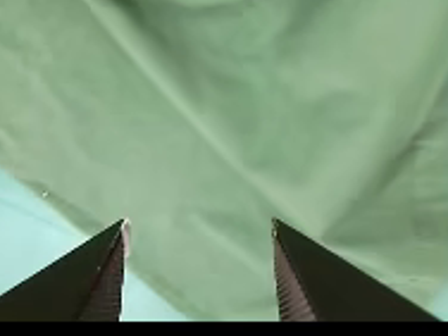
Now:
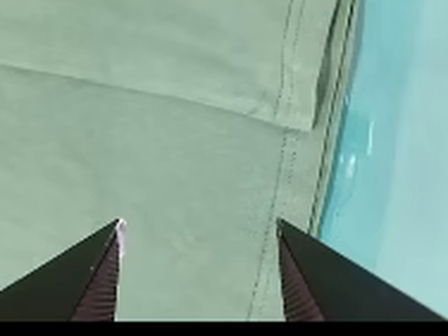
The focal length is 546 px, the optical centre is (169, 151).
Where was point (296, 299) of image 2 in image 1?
on the gripper
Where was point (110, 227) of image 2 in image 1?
on the gripper
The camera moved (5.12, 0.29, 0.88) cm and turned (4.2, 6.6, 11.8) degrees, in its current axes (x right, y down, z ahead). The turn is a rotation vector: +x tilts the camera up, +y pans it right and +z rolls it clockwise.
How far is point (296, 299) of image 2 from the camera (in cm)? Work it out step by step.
Match in image 1: it moves with the camera, so can't triangulate
Depth ~ 14.2 cm
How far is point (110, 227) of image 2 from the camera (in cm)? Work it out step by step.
Match in image 1: it moves with the camera, so can't triangulate
Depth ~ 16.0 cm
